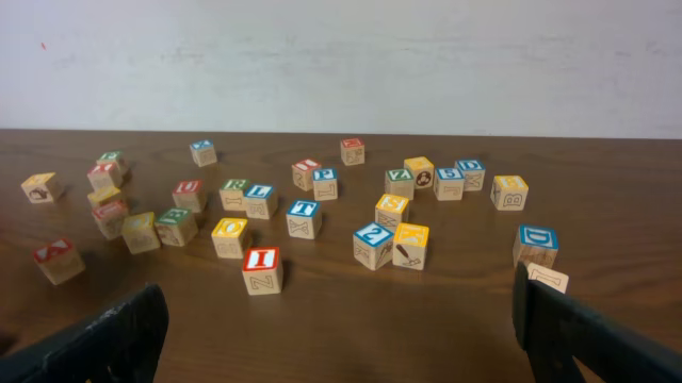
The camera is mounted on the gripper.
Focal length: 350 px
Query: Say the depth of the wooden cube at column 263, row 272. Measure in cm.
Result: Its depth is about 29.7 cm.
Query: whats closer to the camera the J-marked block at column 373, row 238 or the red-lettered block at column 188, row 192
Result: the J-marked block
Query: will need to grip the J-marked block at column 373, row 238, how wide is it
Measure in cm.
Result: It's about 3.6 cm across.
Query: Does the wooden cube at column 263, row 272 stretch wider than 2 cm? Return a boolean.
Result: True
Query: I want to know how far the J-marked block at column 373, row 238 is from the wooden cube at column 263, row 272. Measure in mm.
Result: roughly 104 mm
